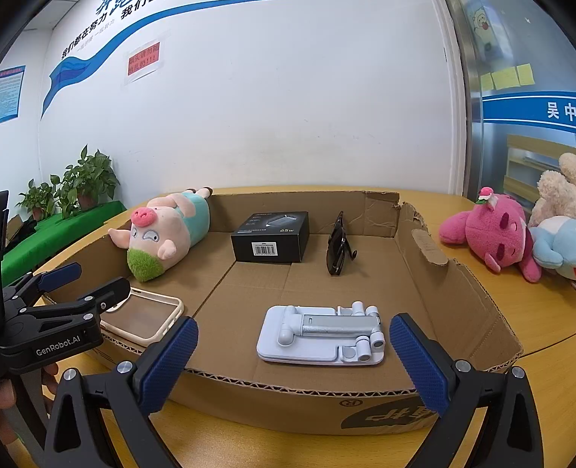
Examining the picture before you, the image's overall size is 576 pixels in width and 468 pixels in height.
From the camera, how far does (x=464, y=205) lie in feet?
2.049

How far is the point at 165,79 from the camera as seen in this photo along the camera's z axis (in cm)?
78.6

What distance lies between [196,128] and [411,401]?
1.055 meters

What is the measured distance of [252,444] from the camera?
10.8 centimetres

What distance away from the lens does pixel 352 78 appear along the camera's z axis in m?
0.690

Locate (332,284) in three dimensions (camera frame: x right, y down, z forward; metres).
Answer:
(0.054, 0.061, 0.274)

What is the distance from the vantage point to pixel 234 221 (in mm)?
440

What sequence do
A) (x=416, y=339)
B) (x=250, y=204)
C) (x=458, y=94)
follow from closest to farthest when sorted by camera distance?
(x=416, y=339), (x=250, y=204), (x=458, y=94)

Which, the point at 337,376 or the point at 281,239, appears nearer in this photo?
the point at 337,376

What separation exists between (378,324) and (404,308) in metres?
0.068

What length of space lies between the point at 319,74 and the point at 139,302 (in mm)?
877

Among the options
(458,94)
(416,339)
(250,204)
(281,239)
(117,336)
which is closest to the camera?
(416,339)

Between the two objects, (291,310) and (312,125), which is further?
(312,125)

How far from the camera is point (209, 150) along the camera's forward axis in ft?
2.943

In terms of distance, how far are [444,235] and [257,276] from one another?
0.337 metres

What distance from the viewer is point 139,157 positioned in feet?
3.151

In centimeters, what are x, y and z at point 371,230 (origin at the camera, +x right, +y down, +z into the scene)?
(14.7, -0.7, 39.3)

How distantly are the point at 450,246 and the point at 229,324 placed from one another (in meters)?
0.400

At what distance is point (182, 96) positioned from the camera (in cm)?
81.3

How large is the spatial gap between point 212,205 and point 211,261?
0.143 metres

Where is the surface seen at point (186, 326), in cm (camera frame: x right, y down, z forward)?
(-4.7, 4.2, 9.4)

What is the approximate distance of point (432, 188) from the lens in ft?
2.584

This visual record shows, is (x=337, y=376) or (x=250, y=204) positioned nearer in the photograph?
(x=337, y=376)
